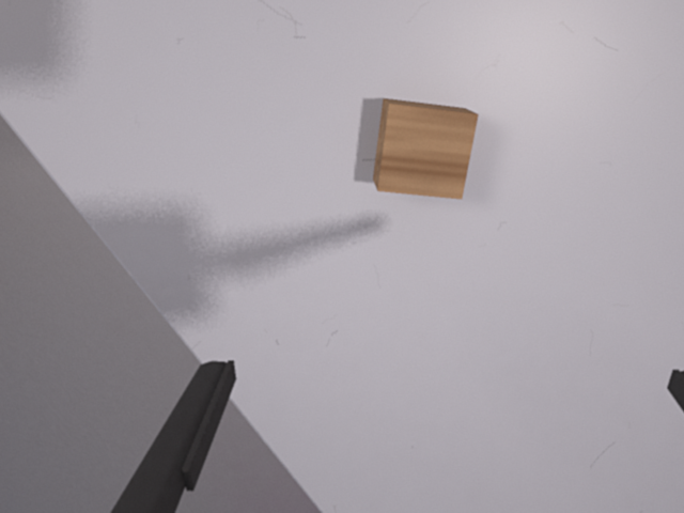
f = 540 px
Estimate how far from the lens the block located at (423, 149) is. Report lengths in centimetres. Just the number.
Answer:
20.3
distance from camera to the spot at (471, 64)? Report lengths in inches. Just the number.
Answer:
8.3
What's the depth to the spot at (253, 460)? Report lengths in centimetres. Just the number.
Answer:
122.8
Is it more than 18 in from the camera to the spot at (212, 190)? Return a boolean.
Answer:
False
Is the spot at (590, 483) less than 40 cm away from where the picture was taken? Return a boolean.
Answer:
True
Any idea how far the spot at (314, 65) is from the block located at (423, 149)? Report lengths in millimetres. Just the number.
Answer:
53
